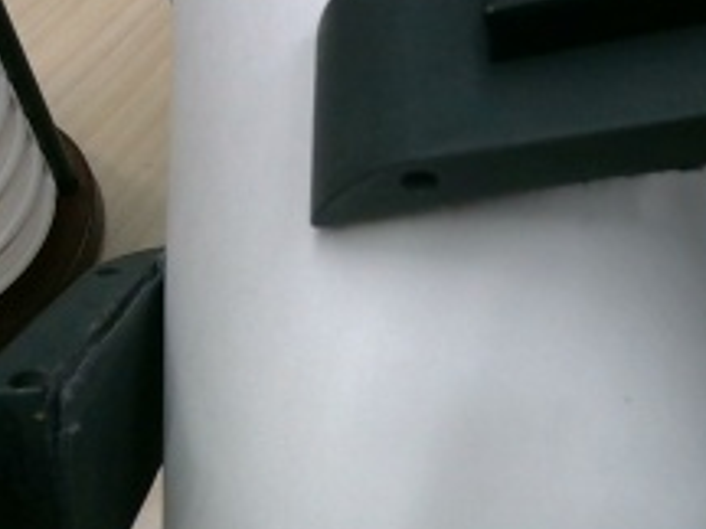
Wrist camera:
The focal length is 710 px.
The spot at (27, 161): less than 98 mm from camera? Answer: No
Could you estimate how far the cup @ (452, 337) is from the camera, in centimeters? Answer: 6.2 cm
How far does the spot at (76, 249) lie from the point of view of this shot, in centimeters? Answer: 21.5 cm
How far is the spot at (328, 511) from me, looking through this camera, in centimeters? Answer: 6.1 cm
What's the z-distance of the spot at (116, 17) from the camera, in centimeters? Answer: 28.9 cm
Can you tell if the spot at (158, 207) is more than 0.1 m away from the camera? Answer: Yes
